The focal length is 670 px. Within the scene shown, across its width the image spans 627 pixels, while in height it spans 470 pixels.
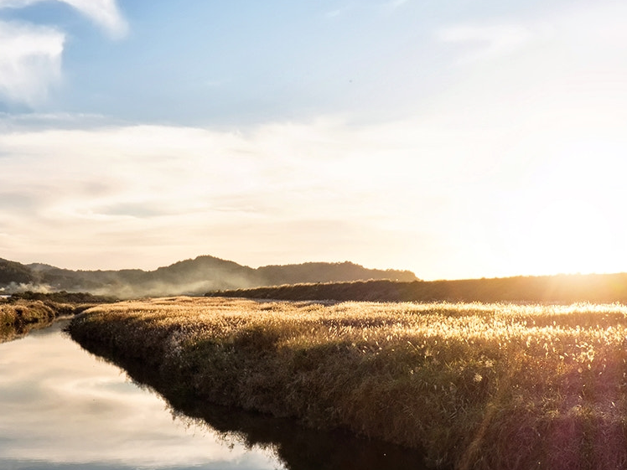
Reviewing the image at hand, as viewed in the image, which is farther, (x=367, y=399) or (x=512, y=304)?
(x=512, y=304)

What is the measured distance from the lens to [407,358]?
64.7ft

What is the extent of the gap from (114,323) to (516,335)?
33962 mm

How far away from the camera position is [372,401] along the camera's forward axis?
1844 centimetres

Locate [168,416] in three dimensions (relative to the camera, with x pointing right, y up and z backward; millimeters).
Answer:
(-4756, -6034, -20990)

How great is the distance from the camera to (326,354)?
22654 millimetres

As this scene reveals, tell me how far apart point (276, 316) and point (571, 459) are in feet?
83.8

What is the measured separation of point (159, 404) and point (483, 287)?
186ft

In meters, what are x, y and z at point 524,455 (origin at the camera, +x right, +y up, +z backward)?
(4.23, -4.54, -13.44)

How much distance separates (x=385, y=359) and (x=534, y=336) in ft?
14.3

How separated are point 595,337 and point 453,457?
7.06 meters

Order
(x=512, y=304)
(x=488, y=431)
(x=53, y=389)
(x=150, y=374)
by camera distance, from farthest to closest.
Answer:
(x=512, y=304)
(x=150, y=374)
(x=53, y=389)
(x=488, y=431)

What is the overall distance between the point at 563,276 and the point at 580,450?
62.1 m

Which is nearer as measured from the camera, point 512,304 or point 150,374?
point 150,374

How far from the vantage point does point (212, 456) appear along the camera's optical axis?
53.1 ft

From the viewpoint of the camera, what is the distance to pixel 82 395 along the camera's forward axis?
79.4 ft

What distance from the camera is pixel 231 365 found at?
25.1 metres

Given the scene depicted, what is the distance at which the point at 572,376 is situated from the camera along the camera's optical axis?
51.9ft

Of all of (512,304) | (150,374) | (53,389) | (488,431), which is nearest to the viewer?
(488,431)

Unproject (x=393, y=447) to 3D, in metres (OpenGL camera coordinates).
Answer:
(2.04, -5.58, -16.89)

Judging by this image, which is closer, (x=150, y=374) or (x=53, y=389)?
(x=53, y=389)

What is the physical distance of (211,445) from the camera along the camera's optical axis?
17349 mm

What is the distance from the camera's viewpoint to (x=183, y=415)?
21264 mm
